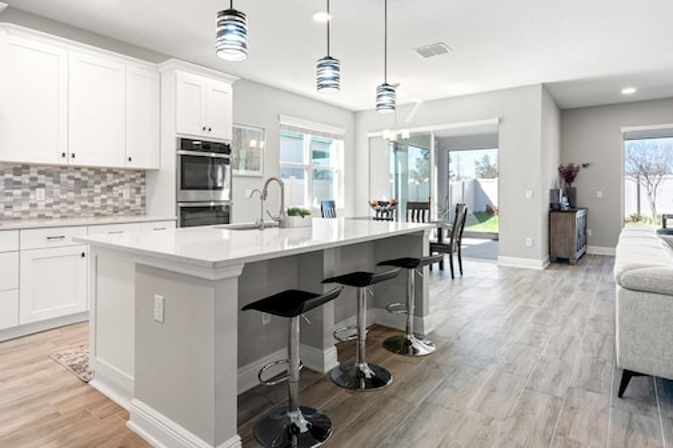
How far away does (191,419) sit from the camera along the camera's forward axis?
1.73m

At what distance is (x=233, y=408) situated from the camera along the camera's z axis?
67.8 inches

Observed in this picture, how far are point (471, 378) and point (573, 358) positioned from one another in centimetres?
89

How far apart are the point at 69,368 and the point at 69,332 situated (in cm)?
85

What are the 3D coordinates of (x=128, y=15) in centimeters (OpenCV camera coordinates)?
(-192, -192, 371)

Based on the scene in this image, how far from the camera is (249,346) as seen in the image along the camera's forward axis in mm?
2474

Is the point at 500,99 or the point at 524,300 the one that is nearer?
the point at 524,300

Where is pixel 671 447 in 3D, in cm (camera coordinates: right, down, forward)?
(150, 101, 197)

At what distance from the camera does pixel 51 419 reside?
2053 mm

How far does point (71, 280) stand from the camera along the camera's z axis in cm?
347

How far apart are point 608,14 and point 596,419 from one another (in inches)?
140

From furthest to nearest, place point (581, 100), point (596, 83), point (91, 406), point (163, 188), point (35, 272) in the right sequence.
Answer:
1. point (581, 100)
2. point (596, 83)
3. point (163, 188)
4. point (35, 272)
5. point (91, 406)

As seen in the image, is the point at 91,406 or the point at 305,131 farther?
the point at 305,131

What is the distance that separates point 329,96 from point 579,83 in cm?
373

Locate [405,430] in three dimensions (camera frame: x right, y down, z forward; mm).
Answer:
(333, 1008, 2058)

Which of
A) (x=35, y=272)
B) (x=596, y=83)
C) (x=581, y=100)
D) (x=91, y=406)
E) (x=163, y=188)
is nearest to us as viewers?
(x=91, y=406)

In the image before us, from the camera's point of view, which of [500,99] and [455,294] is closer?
[455,294]

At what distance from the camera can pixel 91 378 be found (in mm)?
2473

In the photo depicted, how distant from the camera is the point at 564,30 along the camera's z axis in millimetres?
4283

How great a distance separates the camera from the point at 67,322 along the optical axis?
351 centimetres

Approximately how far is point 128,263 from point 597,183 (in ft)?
27.7

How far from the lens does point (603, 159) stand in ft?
26.1

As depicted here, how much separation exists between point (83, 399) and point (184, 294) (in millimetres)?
1174
